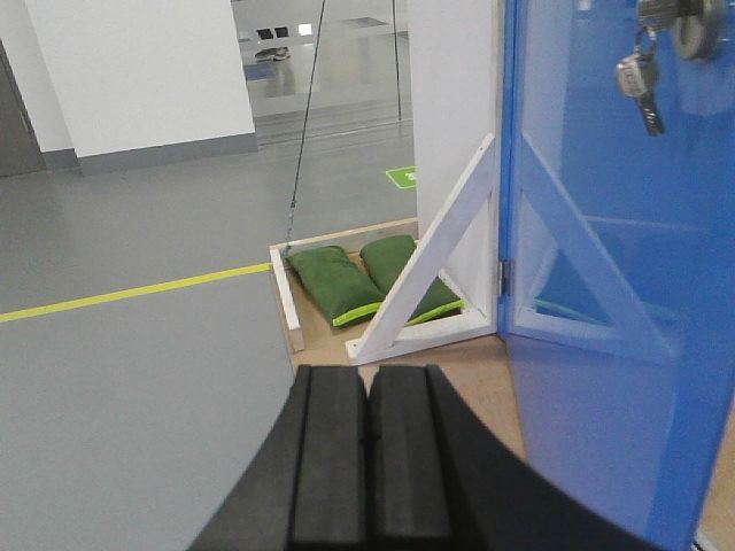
(1) Which is closer to the camera if you compare the surface at x=171, y=341 and the surface at x=102, y=52?
Solution: surface at x=171, y=341
(2) quick q: the surface at x=54, y=262 farther from cam than the surface at x=91, y=346? Write 1 for yes and 0 for no.
Solution: 1
(3) distance from camera to the surface at x=425, y=411 in m?
Solution: 0.10
(4) Between the surface at x=248, y=276 and the surface at x=326, y=189, which is further from where the shot was taken?
Solution: surface at x=326, y=189
(5) The surface at x=425, y=411 is how far from the surface at x=326, y=189 in m?
Solution: 2.68
(6) Estimate the true distance between the surface at x=102, y=52 and the surface at x=54, y=262. Measure in m.
Solution: 1.32
